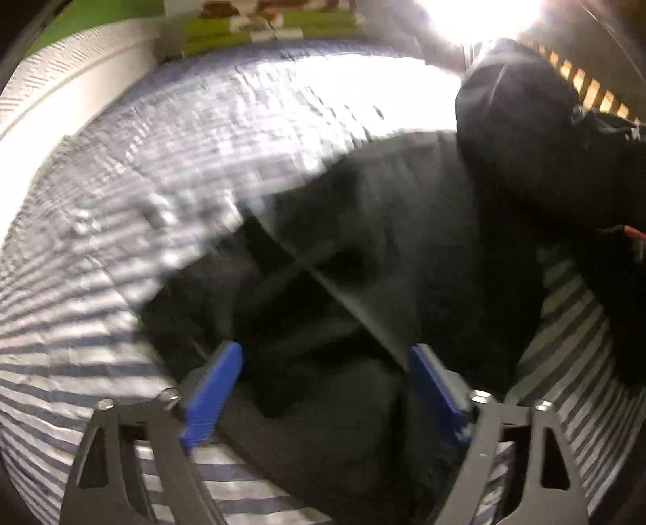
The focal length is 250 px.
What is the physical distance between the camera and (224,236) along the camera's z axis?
0.563 feet

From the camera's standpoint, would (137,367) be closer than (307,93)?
Yes

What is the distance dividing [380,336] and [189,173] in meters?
0.22

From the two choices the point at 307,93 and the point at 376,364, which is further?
the point at 307,93

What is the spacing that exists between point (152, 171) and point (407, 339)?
0.950 feet

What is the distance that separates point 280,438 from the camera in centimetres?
11.0

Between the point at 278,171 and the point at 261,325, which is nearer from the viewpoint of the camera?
the point at 261,325

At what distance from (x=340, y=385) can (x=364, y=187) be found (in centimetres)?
14.7

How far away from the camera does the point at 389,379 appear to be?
0.418 ft

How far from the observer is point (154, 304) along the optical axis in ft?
0.47

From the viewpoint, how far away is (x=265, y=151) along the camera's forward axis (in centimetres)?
21.3

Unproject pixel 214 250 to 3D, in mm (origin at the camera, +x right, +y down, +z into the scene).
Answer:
(-80, -16, 166)

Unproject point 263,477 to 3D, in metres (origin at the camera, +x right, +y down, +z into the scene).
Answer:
(-0.034, 0.110, 0.096)

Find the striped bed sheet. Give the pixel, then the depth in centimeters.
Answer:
[121, 242], 16.3 centimeters

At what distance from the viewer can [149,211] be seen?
0.18 meters

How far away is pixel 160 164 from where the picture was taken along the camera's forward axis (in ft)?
0.68

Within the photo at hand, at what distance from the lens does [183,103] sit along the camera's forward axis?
287 millimetres

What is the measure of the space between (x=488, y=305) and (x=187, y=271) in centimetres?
21.1
